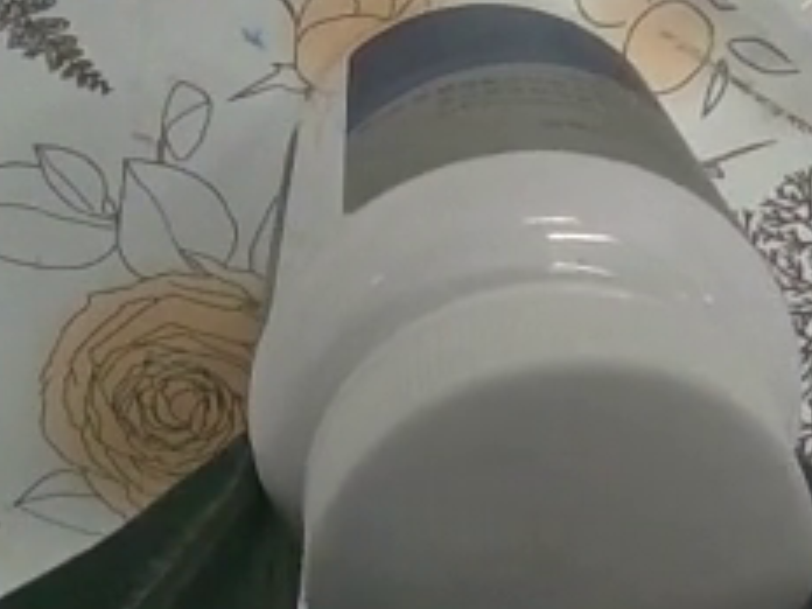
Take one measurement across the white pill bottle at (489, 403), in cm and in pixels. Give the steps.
Real size ≈ 4.8 cm
Endpoints: (264, 477), (786, 306)
Size in pixels = √((786 − 264)² + (477 − 306)²) = 549 px
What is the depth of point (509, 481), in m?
0.101
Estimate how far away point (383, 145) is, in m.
0.128
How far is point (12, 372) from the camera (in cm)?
18.2
